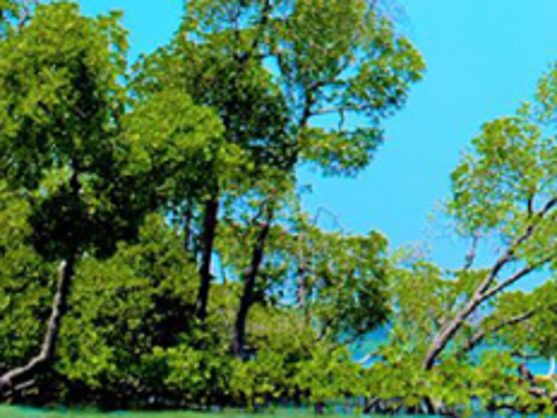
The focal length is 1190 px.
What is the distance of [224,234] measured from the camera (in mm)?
36699

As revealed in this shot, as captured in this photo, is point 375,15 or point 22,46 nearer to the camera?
point 22,46

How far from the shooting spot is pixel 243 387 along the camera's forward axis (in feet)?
103

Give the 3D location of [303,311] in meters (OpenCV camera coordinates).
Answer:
(0.79, 3.14, 37.01)

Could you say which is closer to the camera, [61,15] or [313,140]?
[61,15]

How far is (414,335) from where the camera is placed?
35.4 metres

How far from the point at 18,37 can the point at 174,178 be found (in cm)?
499

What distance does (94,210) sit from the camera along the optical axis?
93.9 feet

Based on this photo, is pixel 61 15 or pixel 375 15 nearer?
pixel 61 15

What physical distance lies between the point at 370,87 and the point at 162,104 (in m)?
7.27

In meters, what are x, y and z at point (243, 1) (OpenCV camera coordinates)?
(-0.97, -5.83, 33.29)

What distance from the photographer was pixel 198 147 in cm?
2890

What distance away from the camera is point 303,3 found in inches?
1302

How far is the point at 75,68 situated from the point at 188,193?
173 inches

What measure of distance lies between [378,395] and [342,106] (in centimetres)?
840

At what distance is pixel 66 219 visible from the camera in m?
28.6

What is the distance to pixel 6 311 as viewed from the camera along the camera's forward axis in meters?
31.0

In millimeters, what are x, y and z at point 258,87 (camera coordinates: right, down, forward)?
(-562, -3376, 33103)

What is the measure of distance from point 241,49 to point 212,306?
8.03 meters

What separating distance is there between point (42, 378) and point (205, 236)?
6284 millimetres

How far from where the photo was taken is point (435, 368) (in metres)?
32.1
